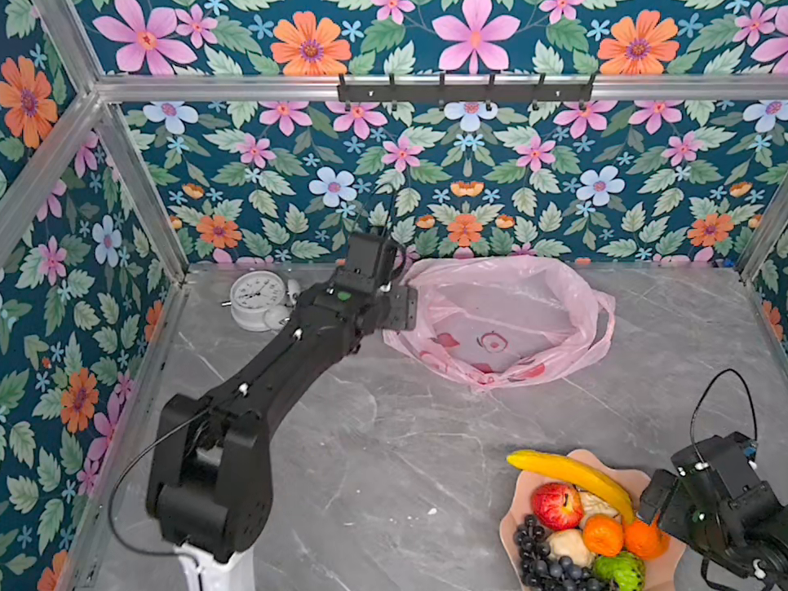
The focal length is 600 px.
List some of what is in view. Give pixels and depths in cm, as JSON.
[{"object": "fake red apple", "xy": [560, 504], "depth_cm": 84.1}, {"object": "fake beige garlic bulb", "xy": [569, 541], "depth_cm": 81.7}, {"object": "fake green apple", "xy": [628, 571], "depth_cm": 77.3}, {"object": "black hook rail", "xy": [391, 92], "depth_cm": 93.7}]
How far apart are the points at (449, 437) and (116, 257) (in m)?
0.671
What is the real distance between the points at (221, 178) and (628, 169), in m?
0.749
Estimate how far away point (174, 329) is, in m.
1.160
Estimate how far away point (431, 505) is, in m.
0.918
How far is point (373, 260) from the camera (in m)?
0.722
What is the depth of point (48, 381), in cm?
88.0
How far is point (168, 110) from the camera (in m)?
0.995
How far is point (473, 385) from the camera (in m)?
1.017
